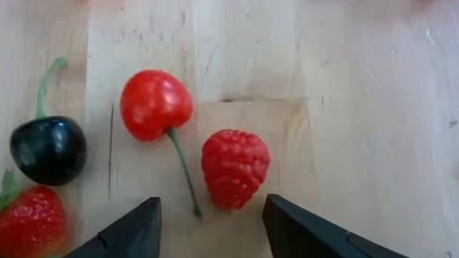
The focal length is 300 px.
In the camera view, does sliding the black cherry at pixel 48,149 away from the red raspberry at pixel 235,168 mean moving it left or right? left
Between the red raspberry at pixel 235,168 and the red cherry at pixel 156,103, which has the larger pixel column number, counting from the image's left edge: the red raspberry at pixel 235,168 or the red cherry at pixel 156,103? the red raspberry
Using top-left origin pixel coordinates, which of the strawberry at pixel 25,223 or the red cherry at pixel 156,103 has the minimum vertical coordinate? the red cherry
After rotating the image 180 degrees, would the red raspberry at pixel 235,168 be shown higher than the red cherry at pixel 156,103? yes
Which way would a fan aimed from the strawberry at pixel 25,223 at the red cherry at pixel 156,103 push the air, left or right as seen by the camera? right
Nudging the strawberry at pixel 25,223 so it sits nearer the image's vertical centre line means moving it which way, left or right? right
